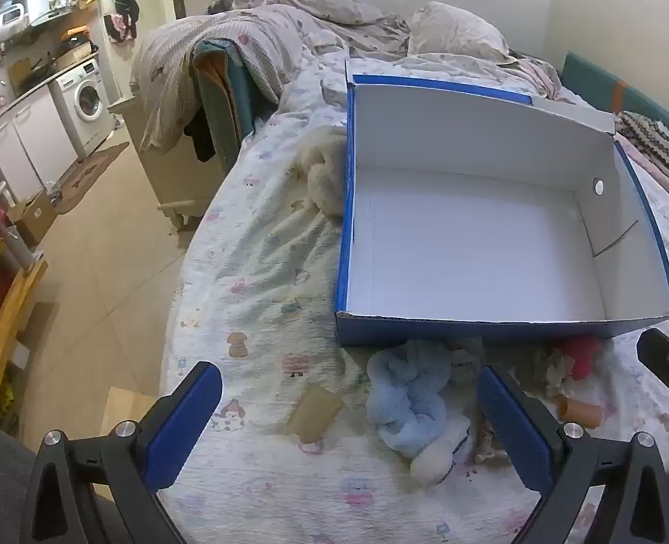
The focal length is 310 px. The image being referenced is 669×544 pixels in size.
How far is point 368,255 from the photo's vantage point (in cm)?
31.9

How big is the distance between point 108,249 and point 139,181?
509 millimetres

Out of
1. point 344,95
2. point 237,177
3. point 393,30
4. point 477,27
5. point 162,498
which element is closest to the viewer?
point 162,498

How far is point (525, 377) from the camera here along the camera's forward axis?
9.32 inches

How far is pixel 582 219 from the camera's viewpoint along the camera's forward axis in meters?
0.319

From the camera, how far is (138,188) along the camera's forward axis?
4.472ft

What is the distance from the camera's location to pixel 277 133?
490 mm

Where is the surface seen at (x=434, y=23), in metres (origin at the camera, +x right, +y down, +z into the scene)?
(0.380, -0.995, 0.864)

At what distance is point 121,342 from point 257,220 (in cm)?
84.7

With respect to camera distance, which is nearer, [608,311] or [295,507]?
[295,507]

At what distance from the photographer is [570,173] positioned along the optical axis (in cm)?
30.7

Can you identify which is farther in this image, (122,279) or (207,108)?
(122,279)

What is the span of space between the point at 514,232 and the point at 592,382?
0.200 m

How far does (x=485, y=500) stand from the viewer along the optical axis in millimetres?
170

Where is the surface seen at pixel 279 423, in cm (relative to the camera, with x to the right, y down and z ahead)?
(-4.7, 12.5, 22.8)

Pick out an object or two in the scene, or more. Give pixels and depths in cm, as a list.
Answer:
- light-blue fluffy toy [405, 401]: 20.9 cm
- cream plush [323, 175]: 34.9 cm
- tan roll [314, 414]: 23.1 cm

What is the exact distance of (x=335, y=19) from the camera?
110.8cm

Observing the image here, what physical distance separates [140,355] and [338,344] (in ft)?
2.797
